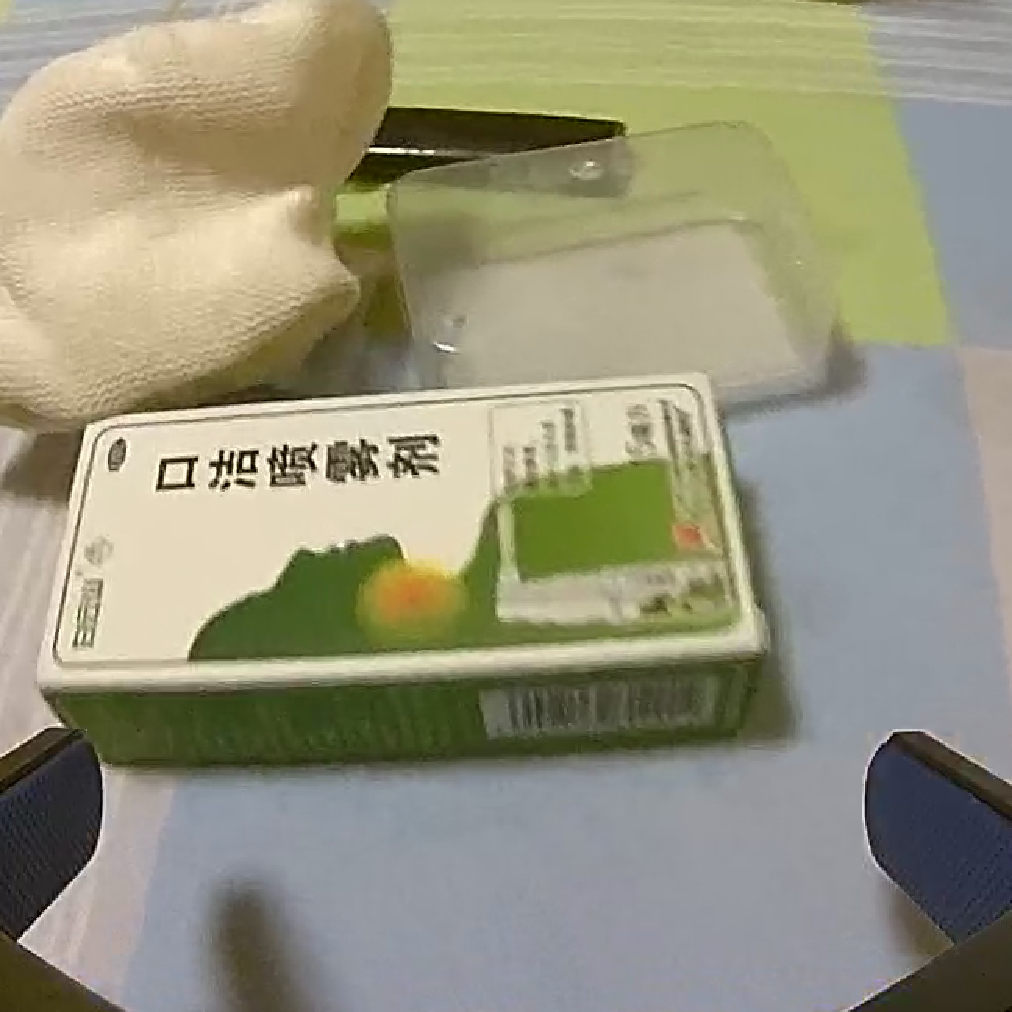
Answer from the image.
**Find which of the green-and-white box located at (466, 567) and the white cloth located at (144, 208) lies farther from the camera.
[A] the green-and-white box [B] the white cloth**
[B]

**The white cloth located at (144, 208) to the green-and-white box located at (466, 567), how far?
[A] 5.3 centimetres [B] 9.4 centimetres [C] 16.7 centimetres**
[B]

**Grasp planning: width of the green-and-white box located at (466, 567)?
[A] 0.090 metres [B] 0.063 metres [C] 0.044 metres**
[B]

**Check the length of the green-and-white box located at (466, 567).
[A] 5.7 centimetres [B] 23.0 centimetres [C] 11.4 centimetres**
[C]

